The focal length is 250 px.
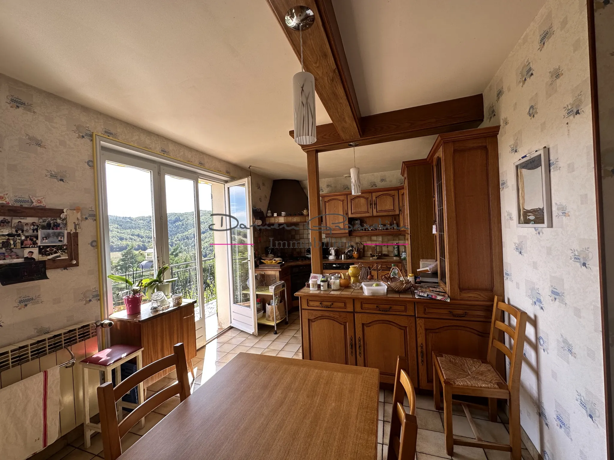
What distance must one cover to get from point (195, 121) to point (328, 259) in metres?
3.47

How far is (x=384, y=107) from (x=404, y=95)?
0.79ft

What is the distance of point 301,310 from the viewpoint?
2.44m

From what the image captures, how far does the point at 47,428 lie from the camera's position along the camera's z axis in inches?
62.7

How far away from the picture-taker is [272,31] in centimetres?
133

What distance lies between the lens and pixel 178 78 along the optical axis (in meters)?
1.70

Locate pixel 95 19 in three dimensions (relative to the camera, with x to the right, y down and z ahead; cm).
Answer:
(-102, -102, 121)

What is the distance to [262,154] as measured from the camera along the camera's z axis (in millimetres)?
3582

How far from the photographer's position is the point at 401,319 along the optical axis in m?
2.12

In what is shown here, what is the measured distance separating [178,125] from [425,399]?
132 inches

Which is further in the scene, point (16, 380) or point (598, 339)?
point (16, 380)

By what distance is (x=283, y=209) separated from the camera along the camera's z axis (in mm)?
5023

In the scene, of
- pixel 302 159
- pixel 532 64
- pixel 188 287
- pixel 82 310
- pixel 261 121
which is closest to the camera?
pixel 532 64

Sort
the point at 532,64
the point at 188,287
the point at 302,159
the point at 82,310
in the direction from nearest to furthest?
the point at 532,64, the point at 82,310, the point at 188,287, the point at 302,159

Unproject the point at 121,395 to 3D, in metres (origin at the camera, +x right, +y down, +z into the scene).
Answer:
(-0.75, 0.67, 1.02)

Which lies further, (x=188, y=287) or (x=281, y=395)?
(x=188, y=287)

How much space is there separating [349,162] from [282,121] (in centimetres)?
191

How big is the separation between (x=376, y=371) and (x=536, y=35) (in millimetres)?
1967

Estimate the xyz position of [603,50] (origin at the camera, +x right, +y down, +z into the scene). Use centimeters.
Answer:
(115, -69, 97)

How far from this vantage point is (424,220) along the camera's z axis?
321 cm

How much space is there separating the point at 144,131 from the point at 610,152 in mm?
3279

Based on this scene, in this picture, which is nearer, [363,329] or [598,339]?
[598,339]

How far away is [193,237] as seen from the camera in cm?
333
